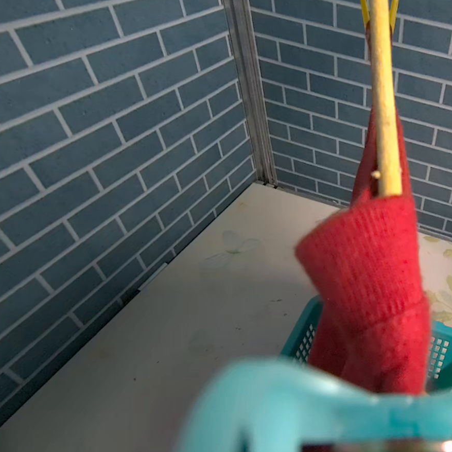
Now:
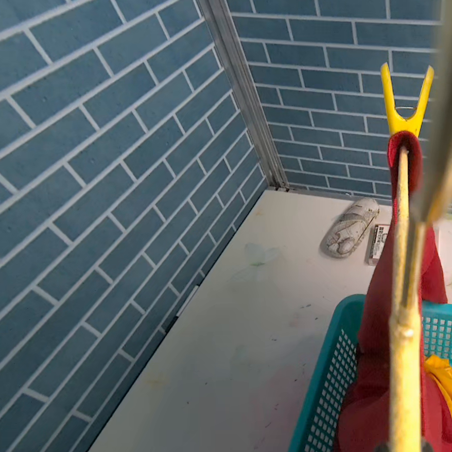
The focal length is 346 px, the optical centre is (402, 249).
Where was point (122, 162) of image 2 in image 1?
[114, 121]
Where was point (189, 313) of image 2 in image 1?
[152, 289]
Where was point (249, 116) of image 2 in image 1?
[249, 108]
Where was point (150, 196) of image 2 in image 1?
[136, 162]
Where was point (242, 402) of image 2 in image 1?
[193, 386]
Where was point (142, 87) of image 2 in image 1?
[149, 54]
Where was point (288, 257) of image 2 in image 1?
[265, 250]
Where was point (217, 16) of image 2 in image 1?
[236, 7]
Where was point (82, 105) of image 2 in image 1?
[85, 56]
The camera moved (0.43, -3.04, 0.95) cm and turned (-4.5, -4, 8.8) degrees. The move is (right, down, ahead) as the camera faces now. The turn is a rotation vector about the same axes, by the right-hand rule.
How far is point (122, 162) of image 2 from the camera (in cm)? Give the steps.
In image 1: (114, 121)
Lens distortion: small, but non-square pixels can throw off triangulation
Depth by eye ~ 51.5 cm
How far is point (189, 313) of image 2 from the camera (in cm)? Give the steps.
In image 1: (152, 289)
Lens distortion: small, but non-square pixels can throw off triangulation
Depth by eye ~ 62.4 cm
